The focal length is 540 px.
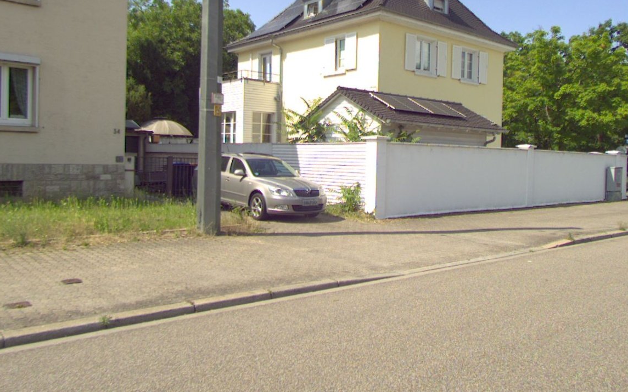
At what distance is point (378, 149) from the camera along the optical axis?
44.3 ft

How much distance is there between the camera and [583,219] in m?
14.5

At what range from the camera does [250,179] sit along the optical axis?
12954 millimetres

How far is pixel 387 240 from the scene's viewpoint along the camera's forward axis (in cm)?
1039

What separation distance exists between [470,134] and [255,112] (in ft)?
48.3

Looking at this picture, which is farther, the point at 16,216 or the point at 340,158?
the point at 340,158

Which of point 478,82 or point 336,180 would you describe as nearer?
point 336,180

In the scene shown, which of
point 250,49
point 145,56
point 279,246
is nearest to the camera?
point 279,246

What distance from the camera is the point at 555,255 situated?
367 inches

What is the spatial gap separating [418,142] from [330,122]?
10.4 ft

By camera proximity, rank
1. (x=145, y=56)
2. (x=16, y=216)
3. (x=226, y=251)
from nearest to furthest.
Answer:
1. (x=226, y=251)
2. (x=16, y=216)
3. (x=145, y=56)

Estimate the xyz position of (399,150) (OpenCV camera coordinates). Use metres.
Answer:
(2.22, -1.14, 14.03)

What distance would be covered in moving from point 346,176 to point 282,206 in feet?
9.43

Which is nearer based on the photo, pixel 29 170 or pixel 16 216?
pixel 16 216

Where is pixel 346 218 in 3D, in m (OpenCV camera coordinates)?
(0.79, 0.52, 13.26)

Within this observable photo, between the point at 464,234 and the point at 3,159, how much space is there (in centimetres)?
1088

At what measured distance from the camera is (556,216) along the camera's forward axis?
14737mm

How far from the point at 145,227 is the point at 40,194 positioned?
4564mm

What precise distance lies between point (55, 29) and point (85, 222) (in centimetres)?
642

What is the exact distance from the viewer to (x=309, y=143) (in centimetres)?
1571

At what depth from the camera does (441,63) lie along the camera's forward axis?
924 inches

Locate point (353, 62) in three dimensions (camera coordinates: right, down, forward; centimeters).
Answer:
(163, -527, 2208)

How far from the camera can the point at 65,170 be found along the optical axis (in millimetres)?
14010
